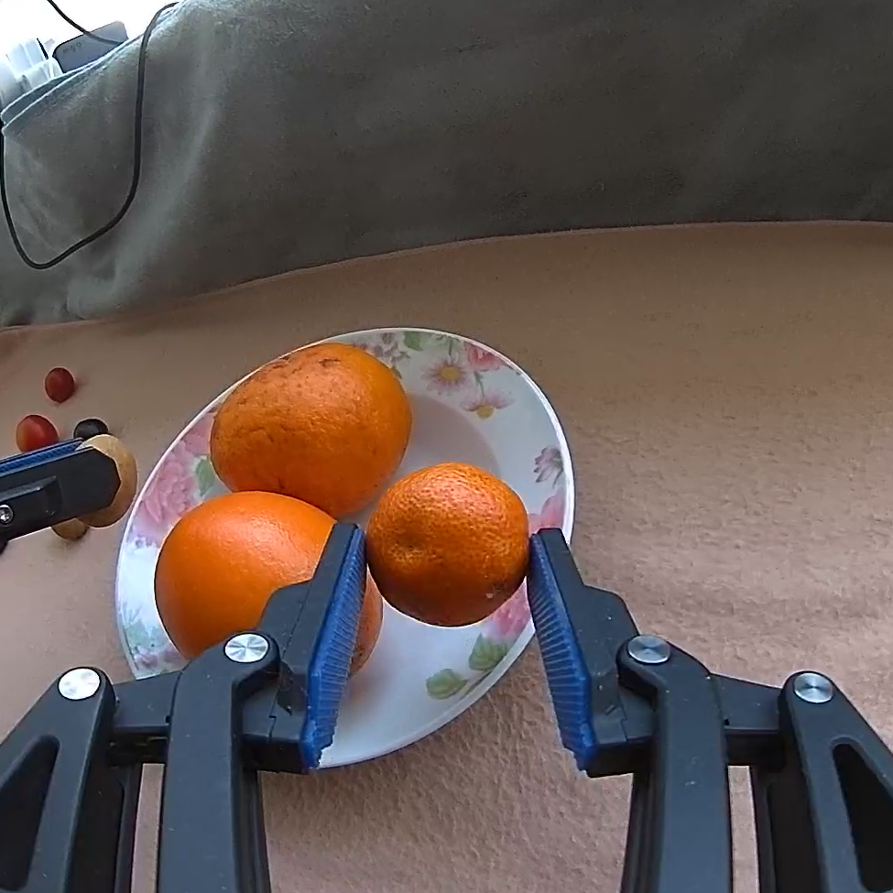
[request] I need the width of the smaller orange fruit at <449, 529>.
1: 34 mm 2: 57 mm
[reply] 1
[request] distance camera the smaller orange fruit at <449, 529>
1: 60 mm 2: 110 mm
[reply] 2
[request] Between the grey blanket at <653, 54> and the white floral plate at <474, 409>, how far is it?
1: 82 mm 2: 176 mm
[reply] 2
